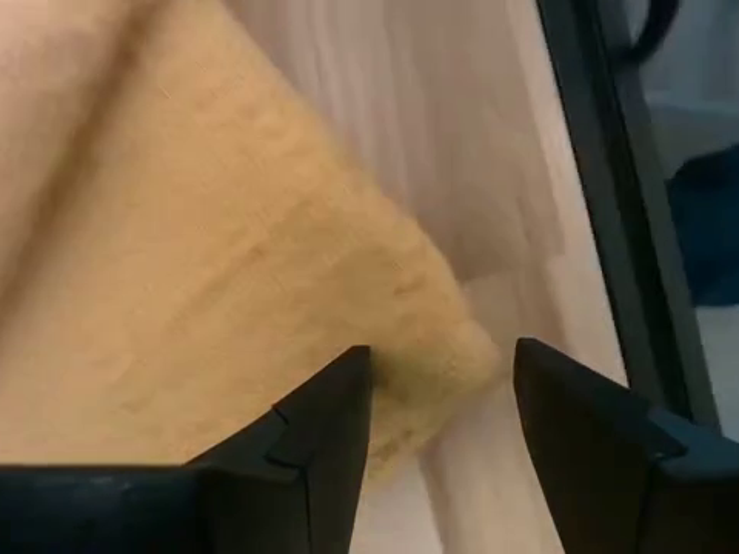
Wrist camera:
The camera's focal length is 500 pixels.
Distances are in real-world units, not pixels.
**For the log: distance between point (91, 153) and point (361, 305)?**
7.4 cm

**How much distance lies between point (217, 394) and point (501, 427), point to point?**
6.9 cm

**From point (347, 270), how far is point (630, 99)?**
8.2 cm

